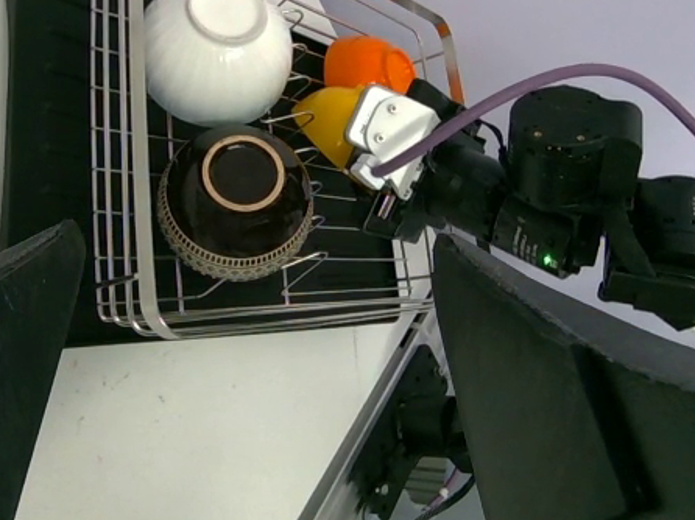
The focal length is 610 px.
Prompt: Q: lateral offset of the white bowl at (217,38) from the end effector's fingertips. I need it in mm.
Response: 38 mm to the left, approximately.

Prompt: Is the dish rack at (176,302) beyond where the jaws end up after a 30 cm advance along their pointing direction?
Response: No.

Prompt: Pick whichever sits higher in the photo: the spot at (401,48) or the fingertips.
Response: The spot at (401,48) is higher in the photo.

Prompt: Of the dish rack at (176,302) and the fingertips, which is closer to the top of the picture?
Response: The fingertips are nearer the top of the picture than the dish rack at (176,302).

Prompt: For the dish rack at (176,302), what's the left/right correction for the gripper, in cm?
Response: For the dish rack at (176,302): 7.0 cm to the left.

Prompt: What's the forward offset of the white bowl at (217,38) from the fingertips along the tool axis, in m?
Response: 0.241 m from the fingertips.

